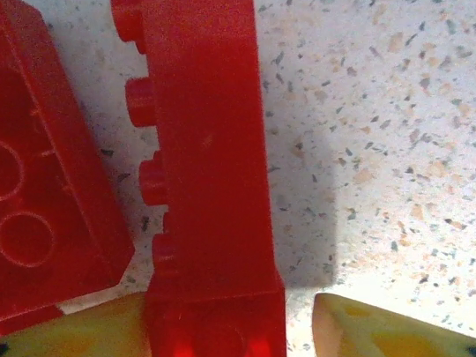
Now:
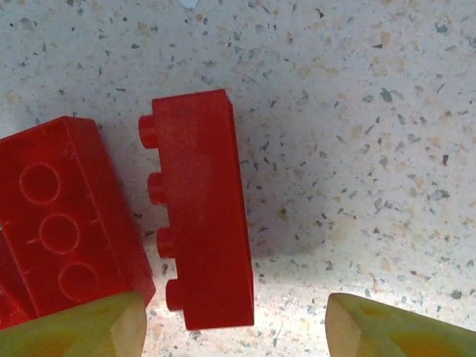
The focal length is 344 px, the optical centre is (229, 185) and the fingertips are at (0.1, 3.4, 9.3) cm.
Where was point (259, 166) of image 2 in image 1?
[269, 86]
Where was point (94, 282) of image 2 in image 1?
[50, 240]
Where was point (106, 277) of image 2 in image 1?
[67, 232]
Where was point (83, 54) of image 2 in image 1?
out of view
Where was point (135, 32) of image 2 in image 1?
out of view
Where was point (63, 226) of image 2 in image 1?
out of view
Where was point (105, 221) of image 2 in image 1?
[62, 155]
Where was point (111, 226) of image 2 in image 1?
[72, 164]
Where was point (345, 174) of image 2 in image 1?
[377, 98]
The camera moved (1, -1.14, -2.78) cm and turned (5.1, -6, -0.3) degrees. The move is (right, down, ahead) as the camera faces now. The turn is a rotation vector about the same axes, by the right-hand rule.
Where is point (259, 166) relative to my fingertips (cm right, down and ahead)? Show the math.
In image 1: (269, 86)
Lens distortion: small
Without the rotation = (269, 86) rotated by (-5.1, 6, 0.3) degrees = (305, 117)
Parallax in y = 117 − 166 = -49 px
Pixels from centre = 117 − 185 = -68 px
Depth = (focal length × move down − pixels from centre × move ahead) ÷ parallax = (344 × (-1.14) − (-68) × (-2.78)) ÷ (-49) = (-392.16 − 189.04) ÷ (-49) = -581.2 ÷ (-49) = 11.9 cm
Right of the camera = (x − centre x) × depth ÷ focal length = (259 − 229) × 11.9 ÷ 344 = 1.0 cm
Down from the camera = (y − centre y) × depth ÷ focal length = (166 − 185) × 11.9 ÷ 344 = -0.7 cm
Offset = (right, down, depth) − fingertips = (1.0, -0.7, 11.9) − (0.1, 3.4, 9.3) = (0.9, -4.1, 2.6) cm
Between the fingers? no
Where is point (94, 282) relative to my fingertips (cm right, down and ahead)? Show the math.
In image 1: (50, 240)
Lens distortion: small
Without the rotation = (50, 240) rotated by (-5.1, 6, 0.3) degrees = (91, 268)
Parallax in y = 268 − 282 = -14 px
Pixels from centre = 268 − 185 = 83 px
Depth = (focal length × move down − pixels from centre × move ahead) ÷ parallax = (344 × (-1.14) − 83 × (-2.78)) ÷ (-14) = (-392.16 − (-230.74)) ÷ (-14) = -161.42 ÷ (-14) = 11.5 cm
Right of the camera = (x − centre x) × depth ÷ focal length = (94 − 229) × 11.5 ÷ 344 = -4.5 cm
Down from the camera = (y − centre y) × depth ÷ focal length = (282 − 185) × 11.5 ÷ 344 = 3.2 cm
Offset = (right, down, depth) − fingertips = (-4.5, 3.2, 11.5) − (0.1, 3.4, 9.3) = (-4.6, -0.2, 2.2) cm
Between the fingers? no
